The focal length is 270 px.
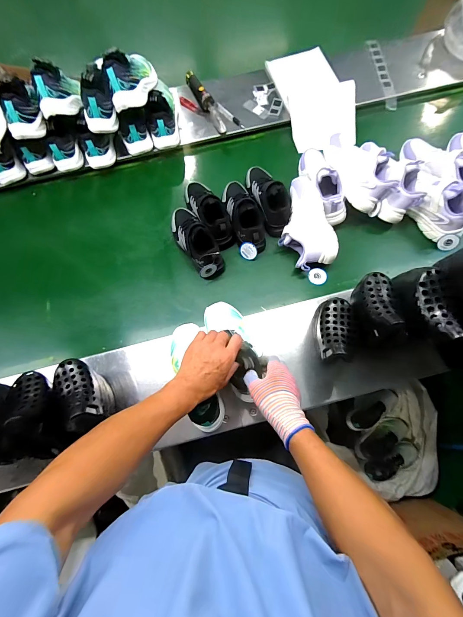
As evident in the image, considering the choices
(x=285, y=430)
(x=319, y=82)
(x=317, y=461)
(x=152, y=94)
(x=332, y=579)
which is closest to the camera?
(x=332, y=579)

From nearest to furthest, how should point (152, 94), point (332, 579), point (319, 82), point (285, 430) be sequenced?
point (332, 579), point (285, 430), point (152, 94), point (319, 82)

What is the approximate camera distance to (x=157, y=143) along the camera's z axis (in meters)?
0.805

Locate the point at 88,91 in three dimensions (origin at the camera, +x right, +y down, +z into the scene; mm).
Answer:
(-329, -499, 630)

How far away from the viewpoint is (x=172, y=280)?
72.5 cm

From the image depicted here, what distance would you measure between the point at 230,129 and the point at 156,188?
29.0 centimetres

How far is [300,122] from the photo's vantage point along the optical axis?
32.12 inches

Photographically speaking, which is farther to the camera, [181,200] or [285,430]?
[181,200]

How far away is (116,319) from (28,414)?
0.293 meters

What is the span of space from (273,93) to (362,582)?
113.2cm

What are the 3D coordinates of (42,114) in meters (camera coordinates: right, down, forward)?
(-0.472, -0.484, 0.681)

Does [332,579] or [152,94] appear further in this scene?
[152,94]

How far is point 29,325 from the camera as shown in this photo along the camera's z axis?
71.4cm

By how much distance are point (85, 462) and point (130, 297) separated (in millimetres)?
463

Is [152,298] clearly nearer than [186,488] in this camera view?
No

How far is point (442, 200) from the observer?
26.02 inches

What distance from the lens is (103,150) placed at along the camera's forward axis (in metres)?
0.763

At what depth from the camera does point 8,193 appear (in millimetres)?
841

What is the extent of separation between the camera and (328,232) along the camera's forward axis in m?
0.664

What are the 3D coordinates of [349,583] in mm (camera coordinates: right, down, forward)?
(127, 297, 295)

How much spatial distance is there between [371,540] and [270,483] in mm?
147

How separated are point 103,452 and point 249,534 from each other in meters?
0.179

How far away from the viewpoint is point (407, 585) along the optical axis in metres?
0.265
